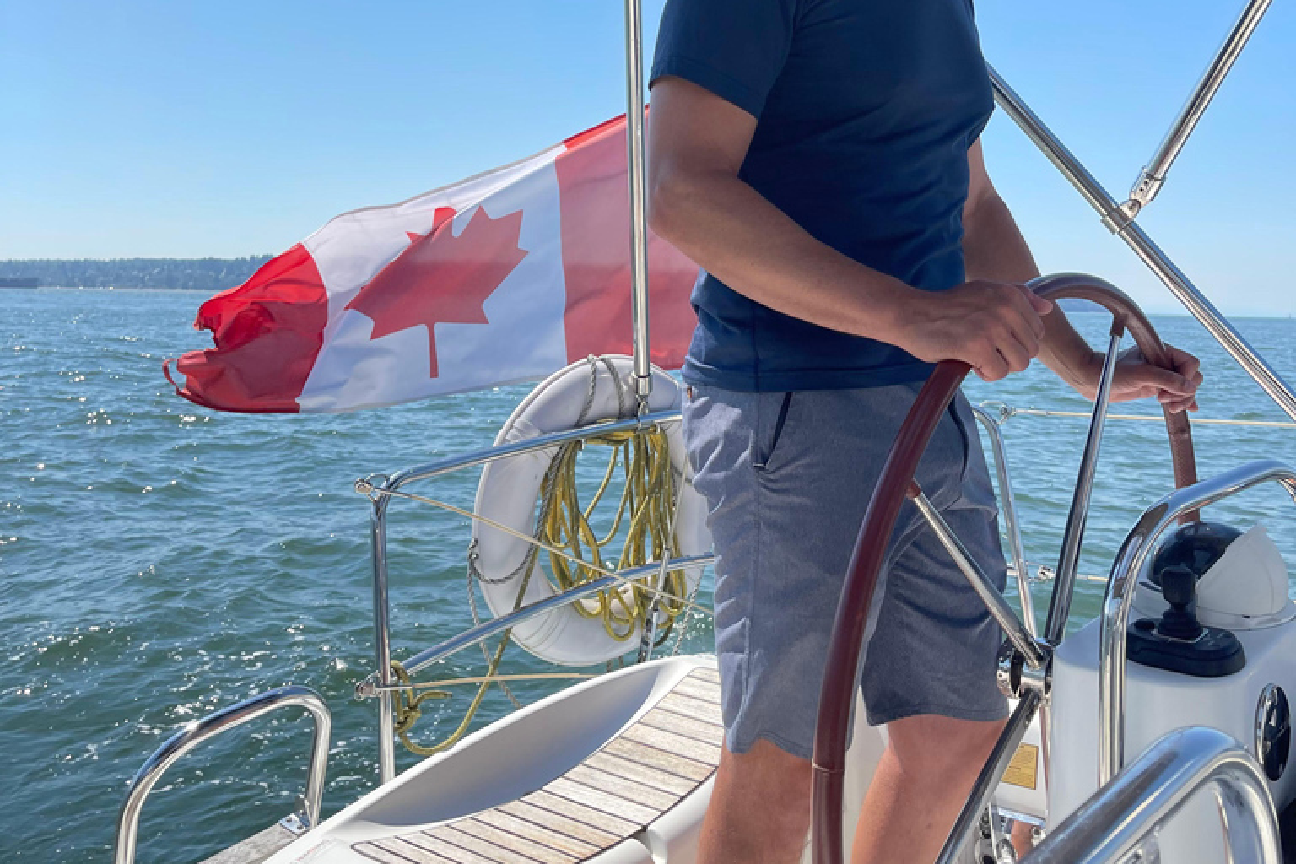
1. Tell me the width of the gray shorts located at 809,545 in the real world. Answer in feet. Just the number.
1.4
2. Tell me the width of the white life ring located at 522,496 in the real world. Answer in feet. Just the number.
2.0
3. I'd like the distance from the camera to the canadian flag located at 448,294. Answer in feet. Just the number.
11.4
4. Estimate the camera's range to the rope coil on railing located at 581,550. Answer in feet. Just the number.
11.3
